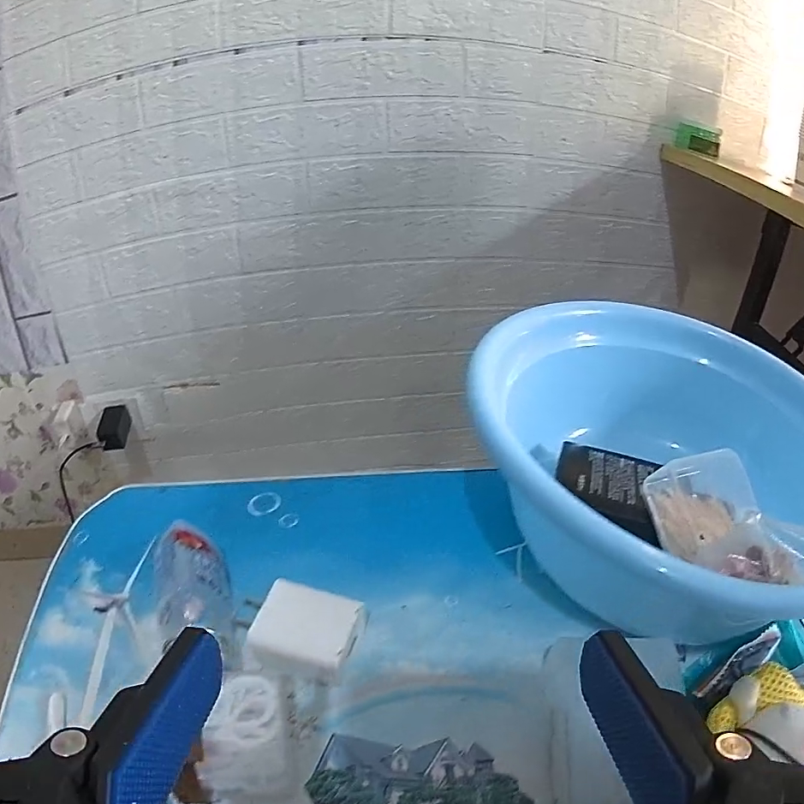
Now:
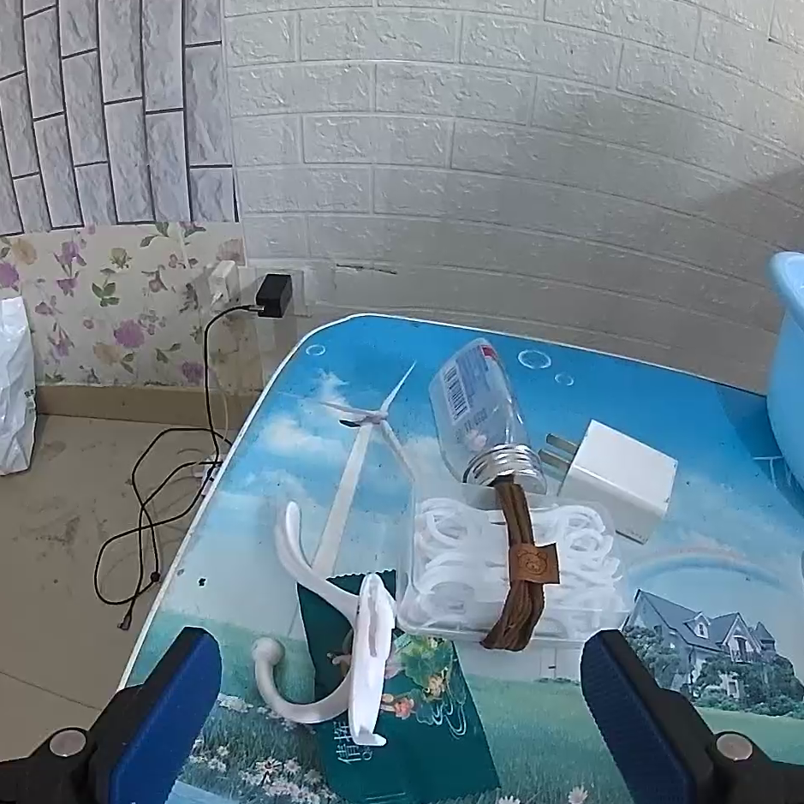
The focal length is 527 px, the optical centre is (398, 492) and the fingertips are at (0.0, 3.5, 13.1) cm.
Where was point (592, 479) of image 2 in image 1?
[266, 644]
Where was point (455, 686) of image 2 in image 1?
out of view
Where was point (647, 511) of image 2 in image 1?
[319, 666]
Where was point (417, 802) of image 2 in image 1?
out of view
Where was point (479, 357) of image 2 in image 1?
[171, 544]
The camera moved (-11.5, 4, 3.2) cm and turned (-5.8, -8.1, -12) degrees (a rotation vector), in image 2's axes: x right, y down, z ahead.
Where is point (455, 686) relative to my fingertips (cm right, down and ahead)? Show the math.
In image 1: out of view, so can't triangulate
Depth by eye ≈ 16.1 cm
Right of the camera ≈ 1.8 cm
Down from the camera ≈ 6.2 cm
From the fingertips = (right, down, depth) − fingertips = (1.8, 6.2, 16.1) − (0.0, 3.5, 13.1) = (1.8, 2.7, 3.0) cm
Between the fingers? no
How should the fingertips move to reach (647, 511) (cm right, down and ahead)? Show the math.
In image 1: (319, 666)
Lens distortion: too large to triangulate
Depth by eye ≈ 19.6 cm
Right of the camera ≈ 10.1 cm
Down from the camera ≈ 0.8 cm
From the fingertips = (right, down, depth) − fingertips = (10.1, 0.8, 19.6) − (0.0, 3.5, 13.1) = (10.1, -2.7, 6.5) cm
Between the fingers? no
